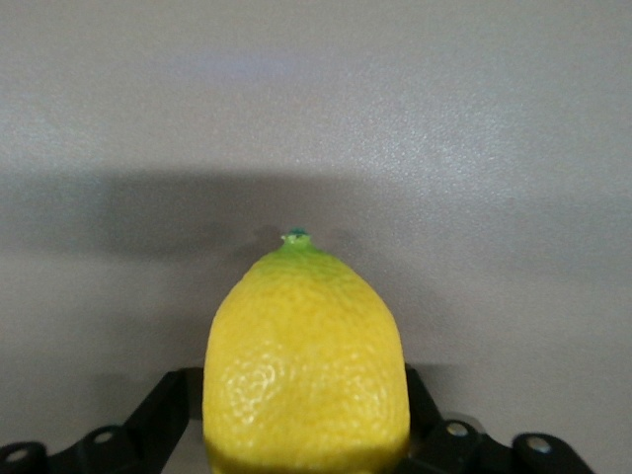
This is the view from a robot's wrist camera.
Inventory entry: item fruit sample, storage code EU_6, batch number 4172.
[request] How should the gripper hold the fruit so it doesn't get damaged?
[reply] Grip it gently but firmly around its sides so the skin doesn't get bruised.
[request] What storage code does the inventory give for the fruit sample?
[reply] EU_6
[request] Please report the distance between the lens and the surface at x=459, y=313.
[reply] About 140mm.
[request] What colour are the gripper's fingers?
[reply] The gripper's fingers are black.
[request] Is the surface at x=364, y=108 nearer the camera than the lemon @ x=307, y=365, or is it the reverse?
[reply] Closer: the lemon @ x=307, y=365
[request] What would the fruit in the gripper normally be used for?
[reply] It looks like a lemon, which is normally used to add sour juice or zest to food and drinks.
[request] Say how far the lemon @ x=307, y=365 is from the surface at x=470, y=78.
[reply] Approximately 107mm.
